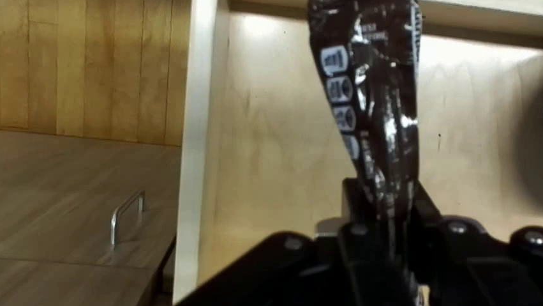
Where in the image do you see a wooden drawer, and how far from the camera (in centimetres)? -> (268, 126), 34.1 cm
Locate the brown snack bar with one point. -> (376, 74)
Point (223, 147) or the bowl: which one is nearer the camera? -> not visible
